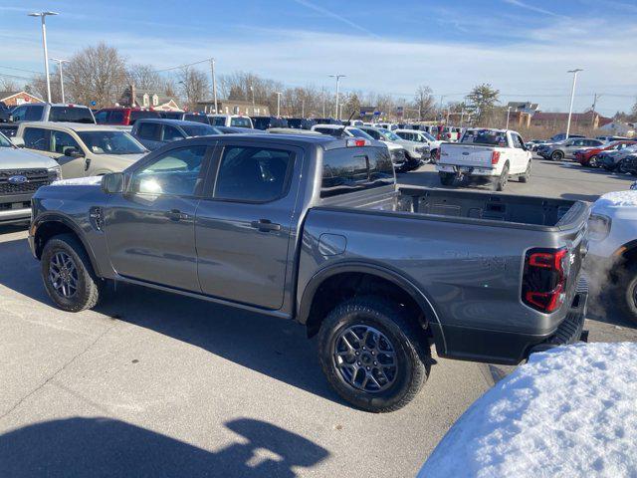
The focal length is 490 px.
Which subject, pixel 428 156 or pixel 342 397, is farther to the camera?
pixel 428 156

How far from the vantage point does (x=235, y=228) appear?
12.4ft

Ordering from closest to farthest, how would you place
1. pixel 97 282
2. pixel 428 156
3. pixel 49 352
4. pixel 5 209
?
pixel 49 352 → pixel 97 282 → pixel 5 209 → pixel 428 156

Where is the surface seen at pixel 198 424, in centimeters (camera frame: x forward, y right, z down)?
(316, -78, 120)

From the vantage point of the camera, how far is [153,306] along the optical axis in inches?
206

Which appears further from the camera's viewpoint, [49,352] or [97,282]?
[97,282]

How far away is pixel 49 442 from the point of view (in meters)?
2.97

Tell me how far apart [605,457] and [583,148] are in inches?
1368

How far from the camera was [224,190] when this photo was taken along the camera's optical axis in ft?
12.9

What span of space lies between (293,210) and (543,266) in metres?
1.70

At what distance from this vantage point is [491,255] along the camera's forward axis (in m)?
2.86

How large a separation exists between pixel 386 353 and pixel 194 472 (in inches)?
55.0

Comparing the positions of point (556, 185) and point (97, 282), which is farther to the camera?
point (556, 185)

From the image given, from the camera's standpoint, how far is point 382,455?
2945 mm

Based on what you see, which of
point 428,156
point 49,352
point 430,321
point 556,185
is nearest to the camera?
point 430,321

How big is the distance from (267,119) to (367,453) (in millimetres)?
25252

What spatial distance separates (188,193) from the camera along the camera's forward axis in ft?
13.5

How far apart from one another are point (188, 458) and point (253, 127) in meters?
20.4

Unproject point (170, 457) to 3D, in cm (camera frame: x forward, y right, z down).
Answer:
(286, -87, 128)

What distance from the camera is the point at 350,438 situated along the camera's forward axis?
309 cm

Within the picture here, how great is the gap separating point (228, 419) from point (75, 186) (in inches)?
118

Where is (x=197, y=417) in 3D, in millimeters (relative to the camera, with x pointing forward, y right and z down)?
(3238, -801, 1184)

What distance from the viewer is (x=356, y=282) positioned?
11.5 ft
